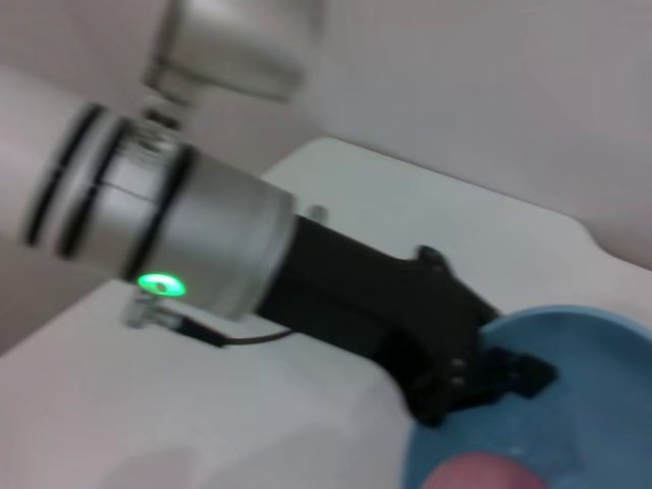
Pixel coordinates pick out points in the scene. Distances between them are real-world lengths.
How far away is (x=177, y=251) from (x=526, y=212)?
381 millimetres

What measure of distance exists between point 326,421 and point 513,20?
30.6 centimetres

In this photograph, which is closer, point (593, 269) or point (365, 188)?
point (593, 269)

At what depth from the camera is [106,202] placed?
22.0 centimetres

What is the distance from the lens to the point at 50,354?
2.065ft

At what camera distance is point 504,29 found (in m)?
0.433

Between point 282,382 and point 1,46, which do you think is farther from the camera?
point 1,46

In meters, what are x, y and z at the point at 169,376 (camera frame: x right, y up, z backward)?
(-0.142, -0.113, -0.539)

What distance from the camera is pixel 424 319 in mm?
265

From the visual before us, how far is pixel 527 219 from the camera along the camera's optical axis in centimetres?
52.9

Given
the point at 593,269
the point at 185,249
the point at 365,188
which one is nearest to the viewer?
the point at 185,249

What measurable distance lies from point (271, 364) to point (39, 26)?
542 millimetres

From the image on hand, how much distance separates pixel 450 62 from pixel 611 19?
150mm

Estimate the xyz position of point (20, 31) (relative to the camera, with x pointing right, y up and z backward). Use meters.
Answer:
(-0.372, 0.256, -0.742)

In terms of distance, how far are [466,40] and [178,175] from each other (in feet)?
1.026

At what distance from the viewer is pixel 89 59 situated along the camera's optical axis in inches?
32.99

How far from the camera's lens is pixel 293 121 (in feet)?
2.647

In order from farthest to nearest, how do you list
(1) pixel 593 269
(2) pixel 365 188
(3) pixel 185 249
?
(2) pixel 365 188 > (1) pixel 593 269 > (3) pixel 185 249

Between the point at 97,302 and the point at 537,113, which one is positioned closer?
the point at 537,113

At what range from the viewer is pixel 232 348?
0.537 m

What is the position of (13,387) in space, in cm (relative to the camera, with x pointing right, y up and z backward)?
(-31.1, -13.8, -60.8)

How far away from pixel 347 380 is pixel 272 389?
63 millimetres

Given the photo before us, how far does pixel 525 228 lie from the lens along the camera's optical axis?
52.2 centimetres
